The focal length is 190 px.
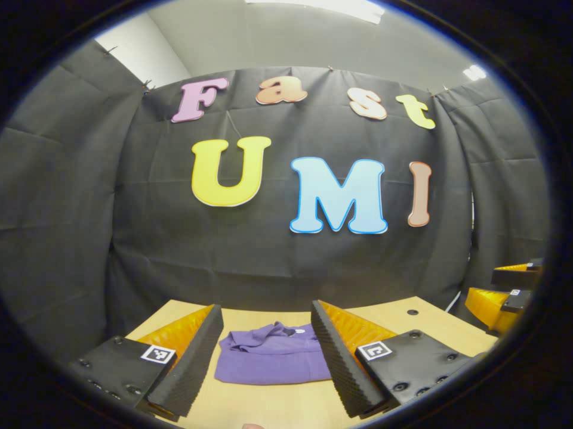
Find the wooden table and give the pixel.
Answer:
(423,325)

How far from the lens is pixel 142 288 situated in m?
0.74

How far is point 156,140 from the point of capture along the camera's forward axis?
79.6 cm

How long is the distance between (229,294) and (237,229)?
0.33m

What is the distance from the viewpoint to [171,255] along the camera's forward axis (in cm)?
75.0

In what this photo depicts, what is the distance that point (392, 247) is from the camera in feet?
2.45

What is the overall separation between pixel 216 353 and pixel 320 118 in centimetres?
112.0

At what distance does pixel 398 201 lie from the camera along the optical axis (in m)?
0.75

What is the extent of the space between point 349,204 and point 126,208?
1110 millimetres

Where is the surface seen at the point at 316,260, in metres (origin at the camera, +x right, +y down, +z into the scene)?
(0.125, 0.210, 0.745)

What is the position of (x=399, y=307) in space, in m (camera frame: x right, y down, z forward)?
(0.547, 0.483, 0.678)

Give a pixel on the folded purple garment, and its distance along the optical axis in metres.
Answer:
(271, 360), 0.373 metres

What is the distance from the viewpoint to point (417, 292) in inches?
29.88

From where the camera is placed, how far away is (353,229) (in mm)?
740

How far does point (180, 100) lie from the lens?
32.45 inches

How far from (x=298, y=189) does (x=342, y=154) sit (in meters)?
0.27
